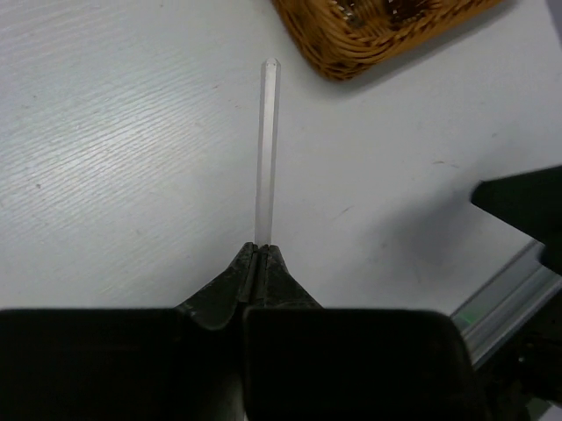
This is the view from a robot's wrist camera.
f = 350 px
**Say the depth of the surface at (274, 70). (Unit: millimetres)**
280

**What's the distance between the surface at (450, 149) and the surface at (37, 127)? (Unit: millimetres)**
355

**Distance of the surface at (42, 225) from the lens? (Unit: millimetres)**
228

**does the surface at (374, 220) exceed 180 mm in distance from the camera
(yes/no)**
Yes

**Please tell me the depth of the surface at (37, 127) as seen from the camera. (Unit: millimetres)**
226

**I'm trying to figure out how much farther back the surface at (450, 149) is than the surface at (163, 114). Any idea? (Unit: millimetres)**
93

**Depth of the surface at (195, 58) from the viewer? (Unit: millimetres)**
260

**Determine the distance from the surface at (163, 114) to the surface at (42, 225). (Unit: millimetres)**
112

